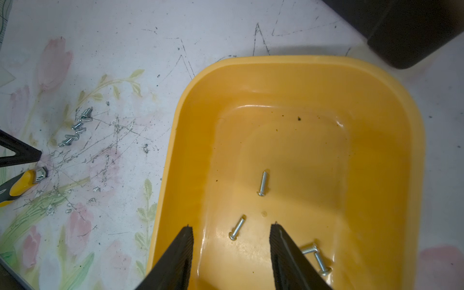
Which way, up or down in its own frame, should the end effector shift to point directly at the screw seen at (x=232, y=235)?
It's down in the gripper's frame.
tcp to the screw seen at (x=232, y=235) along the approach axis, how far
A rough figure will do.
Estimated 5 centimetres.
